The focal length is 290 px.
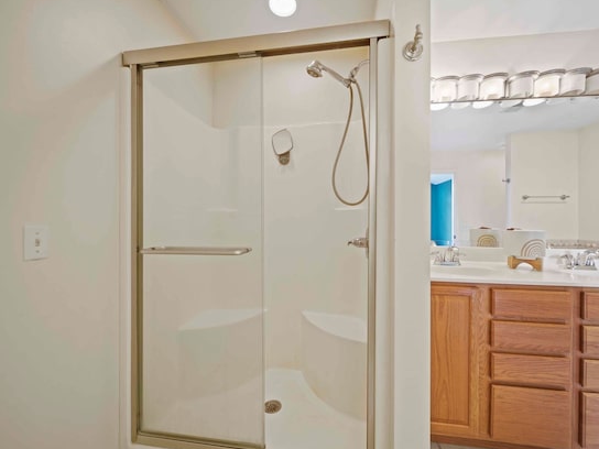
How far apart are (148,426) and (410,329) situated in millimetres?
1339

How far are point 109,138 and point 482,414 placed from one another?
232 cm

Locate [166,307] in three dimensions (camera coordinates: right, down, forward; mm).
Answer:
(-664, 419, 1468)

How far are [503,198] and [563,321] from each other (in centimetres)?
90

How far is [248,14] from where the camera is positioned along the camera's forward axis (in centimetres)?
181

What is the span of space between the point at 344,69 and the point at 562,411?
2185mm

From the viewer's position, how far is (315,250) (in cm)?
208

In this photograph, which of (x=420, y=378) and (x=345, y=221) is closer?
(x=420, y=378)

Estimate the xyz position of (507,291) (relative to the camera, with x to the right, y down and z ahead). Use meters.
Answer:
(1.09, 0.35, 1.47)

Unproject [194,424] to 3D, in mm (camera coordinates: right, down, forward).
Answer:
(-500, 957, 1387)

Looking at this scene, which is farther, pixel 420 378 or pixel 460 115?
pixel 460 115

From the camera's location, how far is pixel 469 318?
59.3 inches

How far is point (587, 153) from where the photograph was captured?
1877 mm

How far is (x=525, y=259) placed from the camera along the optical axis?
183 centimetres

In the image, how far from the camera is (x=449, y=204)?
204 centimetres

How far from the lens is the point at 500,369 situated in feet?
4.79

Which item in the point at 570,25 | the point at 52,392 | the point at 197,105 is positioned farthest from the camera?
the point at 570,25

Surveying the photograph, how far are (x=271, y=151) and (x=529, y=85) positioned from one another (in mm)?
1785

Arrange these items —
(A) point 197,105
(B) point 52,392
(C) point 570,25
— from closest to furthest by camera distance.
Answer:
(B) point 52,392, (A) point 197,105, (C) point 570,25

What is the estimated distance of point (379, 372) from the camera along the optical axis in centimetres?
120

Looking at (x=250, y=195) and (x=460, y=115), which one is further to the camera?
(x=460, y=115)

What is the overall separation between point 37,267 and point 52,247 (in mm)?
85

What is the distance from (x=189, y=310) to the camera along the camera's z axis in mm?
1449
